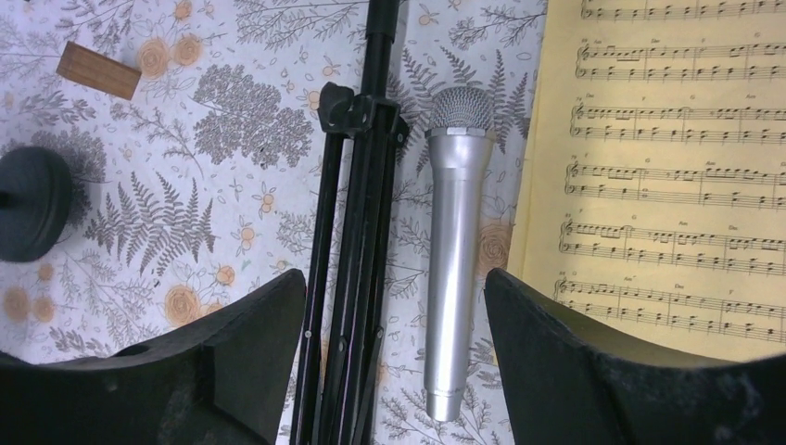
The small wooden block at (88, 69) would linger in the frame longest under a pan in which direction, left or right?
Left

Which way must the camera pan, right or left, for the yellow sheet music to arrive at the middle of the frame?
Right

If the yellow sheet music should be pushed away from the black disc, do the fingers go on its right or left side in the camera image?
Left

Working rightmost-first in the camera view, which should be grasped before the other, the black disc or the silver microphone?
The silver microphone

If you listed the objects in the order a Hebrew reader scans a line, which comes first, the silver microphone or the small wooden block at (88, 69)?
The silver microphone

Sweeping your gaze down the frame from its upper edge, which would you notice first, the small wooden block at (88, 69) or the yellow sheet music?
The small wooden block

